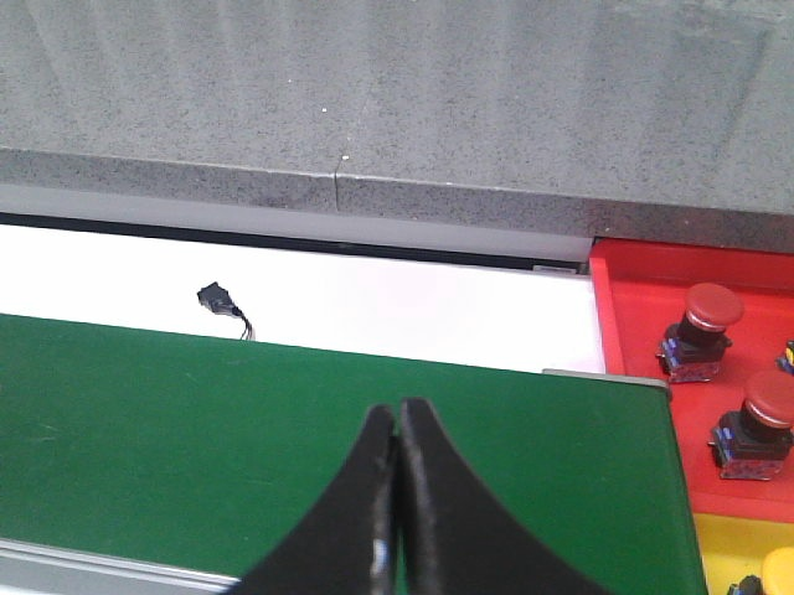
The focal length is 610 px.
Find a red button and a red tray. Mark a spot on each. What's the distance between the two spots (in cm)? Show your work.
Red button: at (771, 387), depth ≈ 37.4 cm
Red tray: at (643, 279), depth ≈ 54.2 cm
Offset in the image plane ≈ 6.7 cm
Depth offset = 54.2 - 37.4 = 16.8 cm
Distance = √(offset in the image plane² + depth offset²) = √(6.7² + 16.8²) = 18.1 cm
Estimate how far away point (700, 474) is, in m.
0.416
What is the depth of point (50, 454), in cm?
35.0
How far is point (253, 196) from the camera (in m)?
0.534
